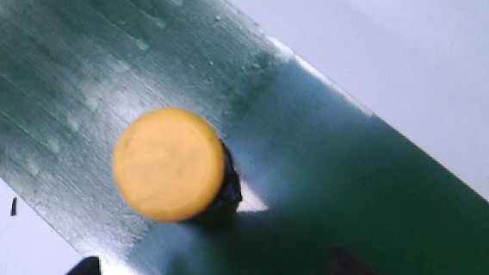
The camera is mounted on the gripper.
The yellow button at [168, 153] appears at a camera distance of 13.7 cm.
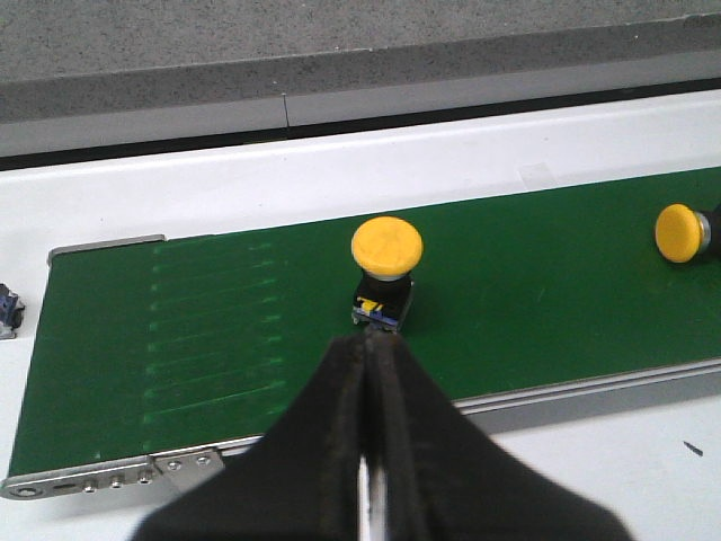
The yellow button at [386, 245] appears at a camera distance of 29.9 cm.
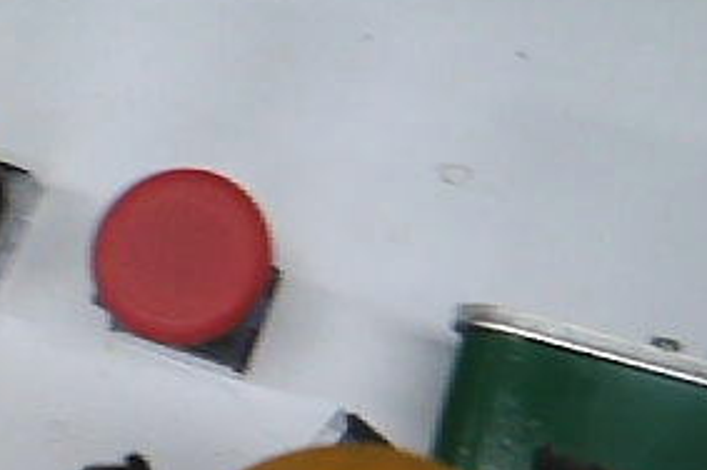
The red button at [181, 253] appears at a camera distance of 25.8 cm.
